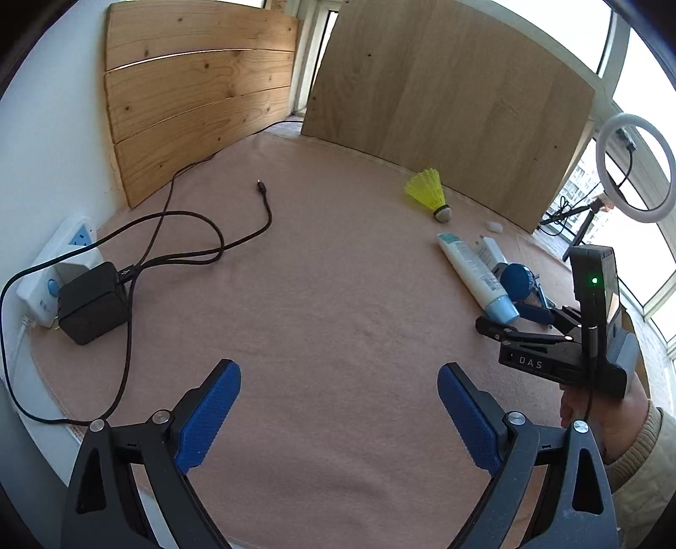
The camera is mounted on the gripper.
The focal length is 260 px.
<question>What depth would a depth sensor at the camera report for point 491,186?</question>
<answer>approx. 438 millimetres</answer>
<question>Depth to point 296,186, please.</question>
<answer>approx. 337 millimetres</answer>
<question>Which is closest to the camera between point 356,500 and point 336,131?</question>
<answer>point 356,500</answer>
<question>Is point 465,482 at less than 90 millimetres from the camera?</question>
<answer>no</answer>
